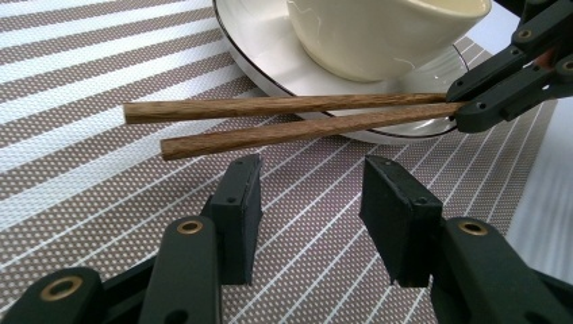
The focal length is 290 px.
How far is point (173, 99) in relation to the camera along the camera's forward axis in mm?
154

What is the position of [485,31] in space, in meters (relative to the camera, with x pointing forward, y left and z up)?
(0.350, -0.240, 0.157)

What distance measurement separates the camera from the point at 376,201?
8.3 centimetres

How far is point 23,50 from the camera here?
14.3cm

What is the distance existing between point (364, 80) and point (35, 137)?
17.3cm

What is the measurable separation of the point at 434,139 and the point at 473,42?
0.645 ft

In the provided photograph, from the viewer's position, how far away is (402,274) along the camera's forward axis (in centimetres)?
7.0

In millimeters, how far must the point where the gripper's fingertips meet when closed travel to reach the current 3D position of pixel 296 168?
40

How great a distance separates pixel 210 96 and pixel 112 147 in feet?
0.18

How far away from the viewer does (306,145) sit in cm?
16.3

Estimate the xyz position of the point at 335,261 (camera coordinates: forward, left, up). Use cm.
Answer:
(13.1, -2.2, -4.4)

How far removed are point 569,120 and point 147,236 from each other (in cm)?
37.2

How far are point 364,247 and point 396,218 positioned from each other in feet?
0.24

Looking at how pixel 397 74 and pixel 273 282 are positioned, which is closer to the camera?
pixel 273 282

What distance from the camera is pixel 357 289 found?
0.416 feet

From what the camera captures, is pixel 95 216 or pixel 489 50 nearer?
pixel 95 216

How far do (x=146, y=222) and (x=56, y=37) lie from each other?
0.384ft

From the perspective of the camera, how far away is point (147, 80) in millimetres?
155

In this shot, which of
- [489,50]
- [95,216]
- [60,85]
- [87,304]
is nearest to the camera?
[87,304]

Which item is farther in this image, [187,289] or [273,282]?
[273,282]

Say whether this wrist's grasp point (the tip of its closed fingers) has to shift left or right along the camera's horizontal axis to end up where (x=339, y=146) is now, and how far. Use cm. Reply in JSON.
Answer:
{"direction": "right", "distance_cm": 2.2}

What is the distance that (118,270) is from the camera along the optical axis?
0.341 ft

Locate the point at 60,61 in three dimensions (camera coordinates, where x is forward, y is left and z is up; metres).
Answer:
(0.145, 0.113, 0.050)

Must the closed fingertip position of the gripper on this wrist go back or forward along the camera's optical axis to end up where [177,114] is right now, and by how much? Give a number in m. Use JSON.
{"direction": "back", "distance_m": 0.021}

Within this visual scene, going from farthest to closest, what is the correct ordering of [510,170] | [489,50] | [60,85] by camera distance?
[489,50] → [510,170] → [60,85]

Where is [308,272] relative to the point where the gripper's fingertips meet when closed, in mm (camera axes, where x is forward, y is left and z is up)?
(11, 0, -39)

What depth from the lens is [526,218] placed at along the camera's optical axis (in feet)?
0.61
